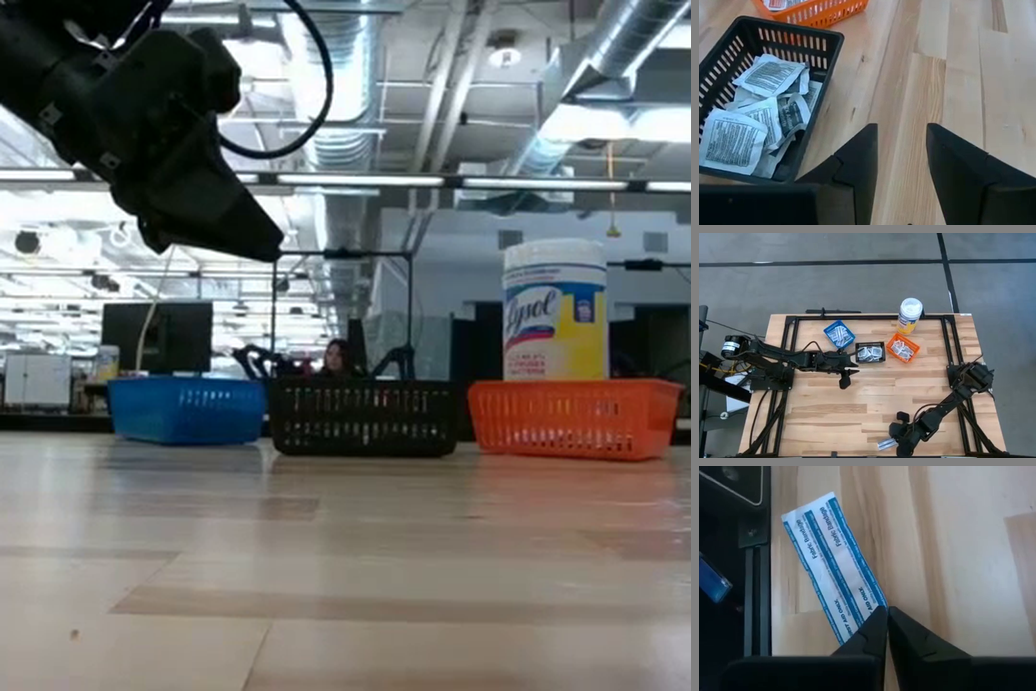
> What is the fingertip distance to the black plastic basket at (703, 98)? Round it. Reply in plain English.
My estimate: 8 in.
